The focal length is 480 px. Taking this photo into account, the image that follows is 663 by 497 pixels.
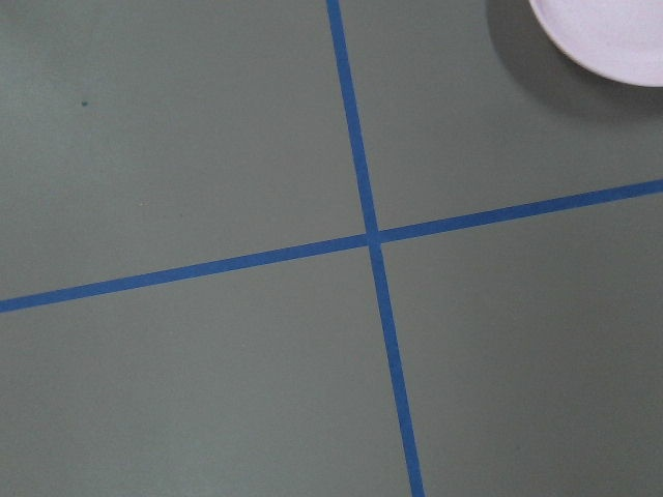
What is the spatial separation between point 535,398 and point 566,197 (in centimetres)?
16.1

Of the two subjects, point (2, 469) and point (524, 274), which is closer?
point (524, 274)

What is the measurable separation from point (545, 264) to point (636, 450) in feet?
0.54

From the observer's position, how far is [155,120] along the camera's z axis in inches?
15.62

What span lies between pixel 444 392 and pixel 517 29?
29.4cm

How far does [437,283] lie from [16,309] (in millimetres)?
353

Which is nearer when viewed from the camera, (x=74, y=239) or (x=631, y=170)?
(x=631, y=170)

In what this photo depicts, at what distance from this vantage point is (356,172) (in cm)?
38.7

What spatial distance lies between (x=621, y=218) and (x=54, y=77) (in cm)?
47.5

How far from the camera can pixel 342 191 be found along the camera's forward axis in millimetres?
388

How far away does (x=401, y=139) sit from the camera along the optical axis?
0.39m

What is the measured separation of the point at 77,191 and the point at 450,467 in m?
0.38

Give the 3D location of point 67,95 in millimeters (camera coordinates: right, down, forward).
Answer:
(-221, -130, 401)

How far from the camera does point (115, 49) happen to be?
1.308ft

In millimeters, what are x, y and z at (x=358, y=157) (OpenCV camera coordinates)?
(22, -75, 387)

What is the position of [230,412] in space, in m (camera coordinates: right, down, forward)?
(-0.083, 0.133, 0.395)

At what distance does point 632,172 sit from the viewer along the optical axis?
375 millimetres

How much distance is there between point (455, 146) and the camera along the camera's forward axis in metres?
0.38

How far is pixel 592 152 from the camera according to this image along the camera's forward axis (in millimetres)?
376

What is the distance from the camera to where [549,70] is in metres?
0.38
